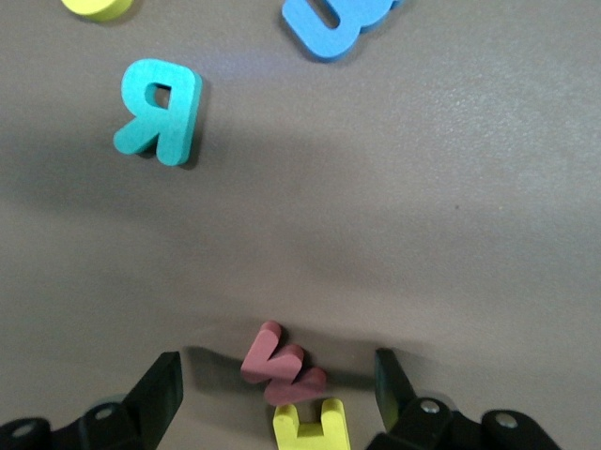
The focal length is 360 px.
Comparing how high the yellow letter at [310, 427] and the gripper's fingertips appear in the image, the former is lower.
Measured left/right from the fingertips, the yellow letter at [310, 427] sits 14 mm to the right.
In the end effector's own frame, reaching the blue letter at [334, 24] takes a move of 21 mm to the right, 132 mm up and 27 mm back.
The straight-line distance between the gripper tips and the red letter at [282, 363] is 22 mm.
